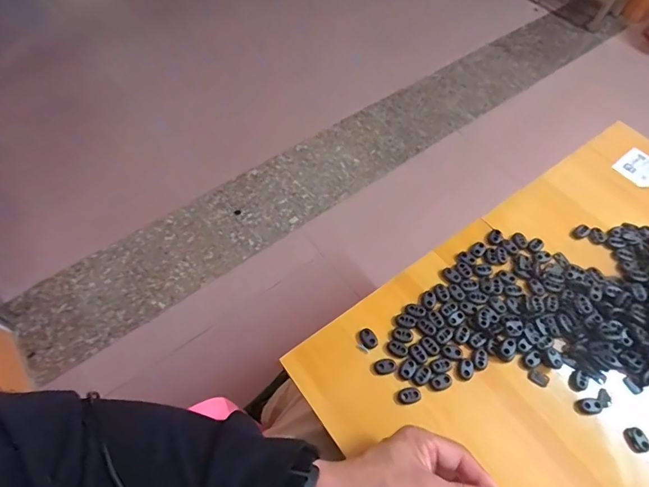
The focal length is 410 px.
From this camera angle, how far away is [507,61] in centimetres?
142.9

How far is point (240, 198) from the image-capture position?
43.86 inches

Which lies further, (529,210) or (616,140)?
(616,140)

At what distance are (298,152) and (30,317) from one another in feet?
2.560

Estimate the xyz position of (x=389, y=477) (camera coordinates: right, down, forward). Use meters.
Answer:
(0.047, 0.167, 0.293)

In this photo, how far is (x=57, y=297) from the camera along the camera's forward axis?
962 millimetres

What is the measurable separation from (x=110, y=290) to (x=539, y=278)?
0.921 meters

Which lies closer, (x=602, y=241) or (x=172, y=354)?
(x=602, y=241)

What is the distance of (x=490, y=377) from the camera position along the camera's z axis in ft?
1.345

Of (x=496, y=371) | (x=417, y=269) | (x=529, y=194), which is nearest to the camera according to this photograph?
(x=496, y=371)

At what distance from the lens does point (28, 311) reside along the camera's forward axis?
936 millimetres

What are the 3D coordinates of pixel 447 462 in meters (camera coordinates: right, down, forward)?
(0.098, 0.175, 0.327)

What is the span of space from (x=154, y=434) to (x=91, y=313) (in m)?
0.739

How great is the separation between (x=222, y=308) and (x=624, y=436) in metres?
0.786

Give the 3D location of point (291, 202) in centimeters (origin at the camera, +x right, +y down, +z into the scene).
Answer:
(-9.1, -11.3, 111.7)

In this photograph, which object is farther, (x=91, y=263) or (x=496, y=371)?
(x=91, y=263)

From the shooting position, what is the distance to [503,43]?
1511 mm

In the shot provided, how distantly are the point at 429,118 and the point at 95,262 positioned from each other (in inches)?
40.33

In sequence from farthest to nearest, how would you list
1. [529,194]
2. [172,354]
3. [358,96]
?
[358,96]
[172,354]
[529,194]

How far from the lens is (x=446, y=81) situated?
1.392m

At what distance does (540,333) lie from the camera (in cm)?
42.9

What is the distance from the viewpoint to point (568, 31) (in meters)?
1.516

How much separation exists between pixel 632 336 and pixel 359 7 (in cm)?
123.1
